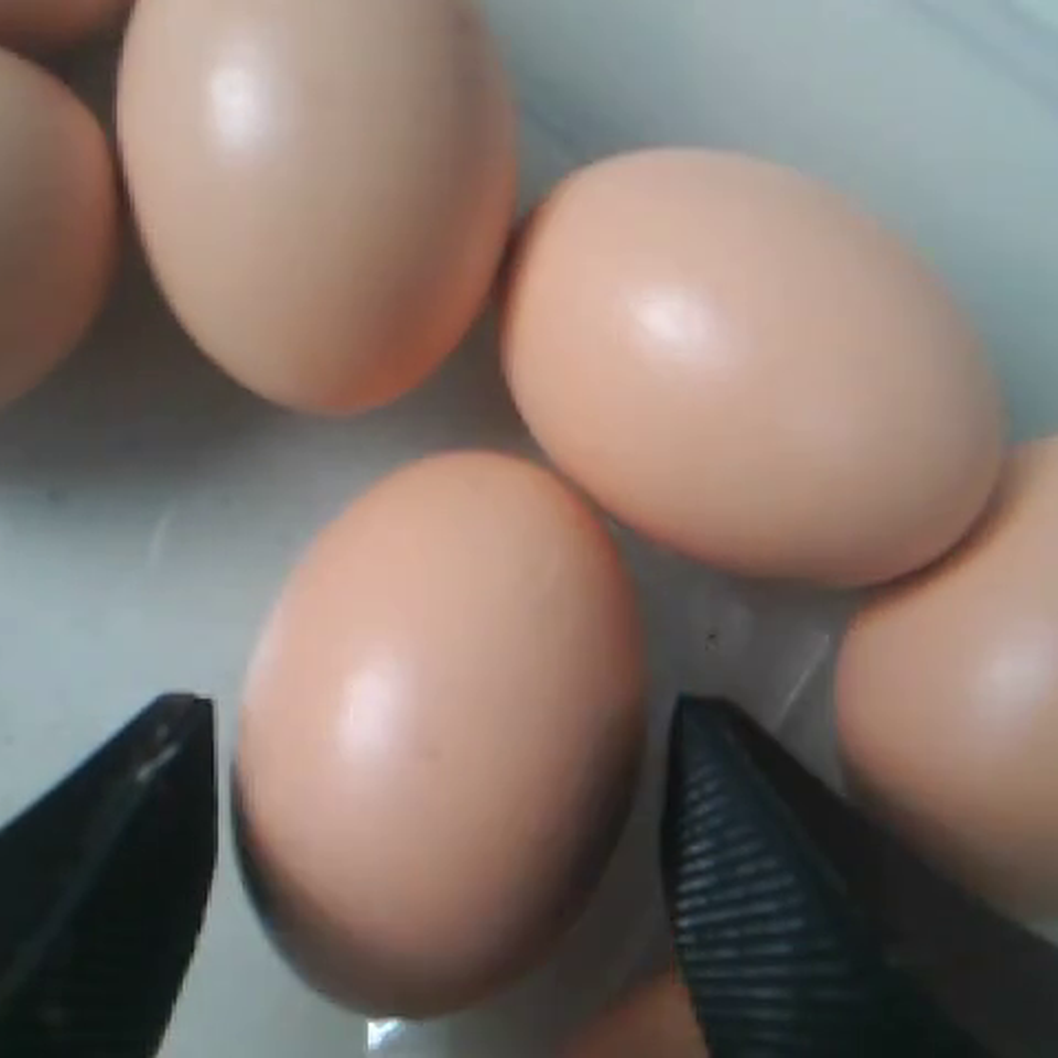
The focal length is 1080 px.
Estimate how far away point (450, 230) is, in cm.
10.9
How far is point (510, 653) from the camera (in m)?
0.099
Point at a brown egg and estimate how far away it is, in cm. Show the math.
Pixel: (754, 375)
Opposite edges: (519, 252), (990, 488)
Size in the image = sqrt((990 - 519)^2 + (488 - 252)^2) = 527 px
Physical size ≈ 5.4 cm
Depth = focal length * physical size / size in the image = 1080 * 5.4 / 527 = 11.1 cm
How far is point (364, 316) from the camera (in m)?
0.110
